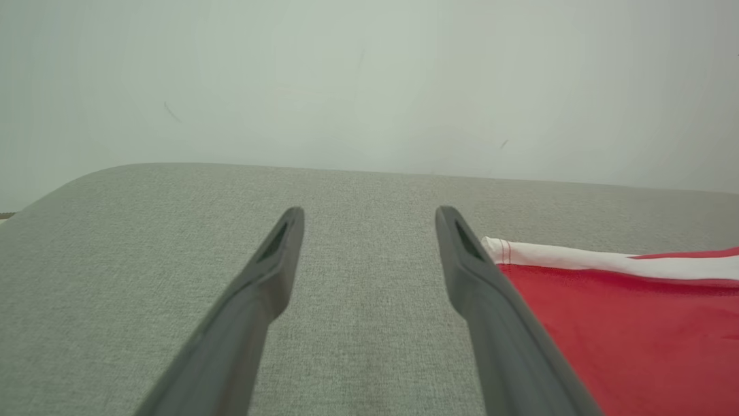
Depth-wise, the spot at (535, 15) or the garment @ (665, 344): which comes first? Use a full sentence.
Of the spot at (535, 15) and the garment @ (665, 344), the one in front from the camera's view is the garment @ (665, 344).
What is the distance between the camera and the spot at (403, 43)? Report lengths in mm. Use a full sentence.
In camera coordinates, the spot at (403, 43) has a depth of 485 mm.
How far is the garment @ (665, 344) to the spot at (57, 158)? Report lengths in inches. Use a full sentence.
Taking depth into account, the garment @ (665, 344) and the spot at (57, 158) are 33.0 in apart.
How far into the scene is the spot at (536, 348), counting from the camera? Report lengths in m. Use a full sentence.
Relative to the camera, the spot at (536, 348) sits at a depth of 0.064 m.
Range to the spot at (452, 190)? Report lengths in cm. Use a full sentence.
In camera coordinates, the spot at (452, 190) has a depth of 39.0 cm.
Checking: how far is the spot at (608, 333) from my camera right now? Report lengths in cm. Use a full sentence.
The estimated depth of the spot at (608, 333) from the camera is 21.6 cm.
